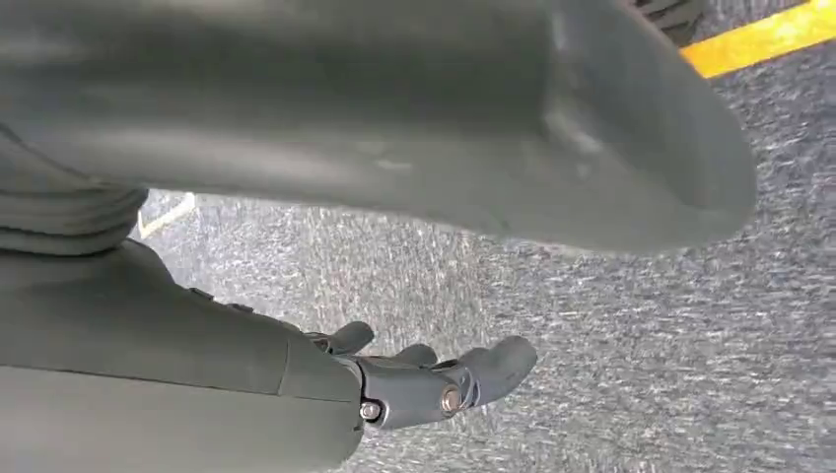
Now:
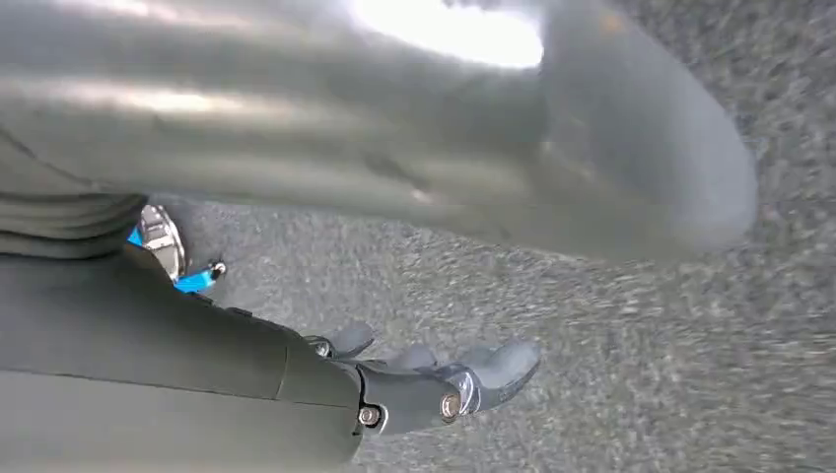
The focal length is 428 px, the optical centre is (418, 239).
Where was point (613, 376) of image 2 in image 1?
out of view
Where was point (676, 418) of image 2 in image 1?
out of view
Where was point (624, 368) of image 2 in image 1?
out of view
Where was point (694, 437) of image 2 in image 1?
out of view
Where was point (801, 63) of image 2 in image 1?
[756, 268]
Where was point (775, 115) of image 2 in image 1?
[731, 308]
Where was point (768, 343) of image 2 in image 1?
out of view
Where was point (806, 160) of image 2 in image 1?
[755, 356]
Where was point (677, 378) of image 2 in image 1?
out of view
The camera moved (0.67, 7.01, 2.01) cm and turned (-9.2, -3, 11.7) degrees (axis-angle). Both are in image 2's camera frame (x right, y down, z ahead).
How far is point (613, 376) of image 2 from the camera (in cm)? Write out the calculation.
Same point in image 1: out of view, so can't triangulate
Estimated depth: about 76.5 cm
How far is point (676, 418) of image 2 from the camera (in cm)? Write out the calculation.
Same point in image 1: out of view, so can't triangulate
Estimated depth: about 70.9 cm
